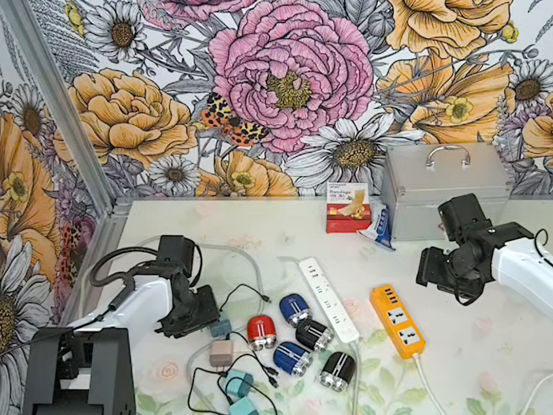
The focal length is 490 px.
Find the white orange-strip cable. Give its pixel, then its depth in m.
(420, 373), 0.935 m
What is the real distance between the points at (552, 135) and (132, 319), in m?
1.000
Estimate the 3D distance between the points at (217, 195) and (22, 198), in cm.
45.6
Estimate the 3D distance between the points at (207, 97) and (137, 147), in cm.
23.4
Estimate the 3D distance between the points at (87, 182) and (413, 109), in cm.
79.4
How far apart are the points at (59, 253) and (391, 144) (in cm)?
77.8
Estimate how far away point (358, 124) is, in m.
1.108
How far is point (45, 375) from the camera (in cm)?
48.7
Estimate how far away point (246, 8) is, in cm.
91.4
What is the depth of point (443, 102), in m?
1.062
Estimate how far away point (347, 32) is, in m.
0.947
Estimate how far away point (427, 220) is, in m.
1.108
